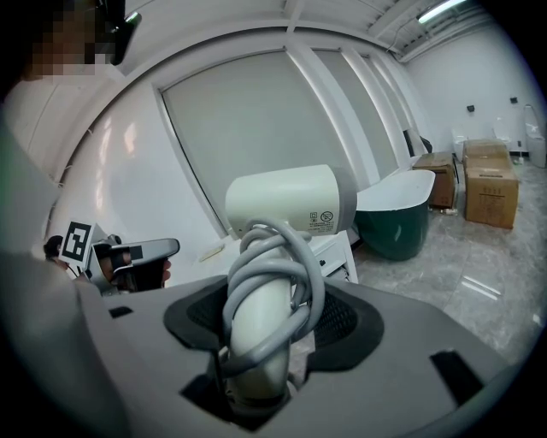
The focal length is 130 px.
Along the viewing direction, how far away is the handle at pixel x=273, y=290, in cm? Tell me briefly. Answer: About 8.2 centimeters from the camera.
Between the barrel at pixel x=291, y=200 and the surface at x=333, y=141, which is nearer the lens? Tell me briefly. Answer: The barrel at pixel x=291, y=200 sits closer.
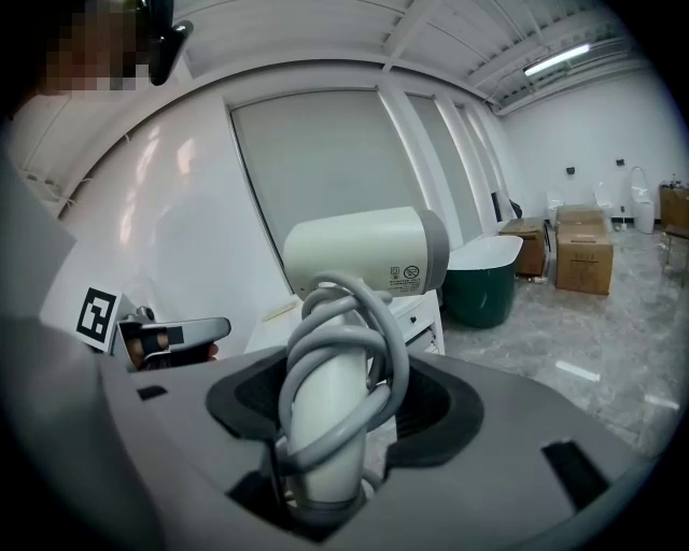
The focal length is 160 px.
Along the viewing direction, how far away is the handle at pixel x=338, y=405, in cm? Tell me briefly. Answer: About 6.9 centimeters from the camera.
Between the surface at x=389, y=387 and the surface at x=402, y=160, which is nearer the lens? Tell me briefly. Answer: The surface at x=389, y=387 sits closer.
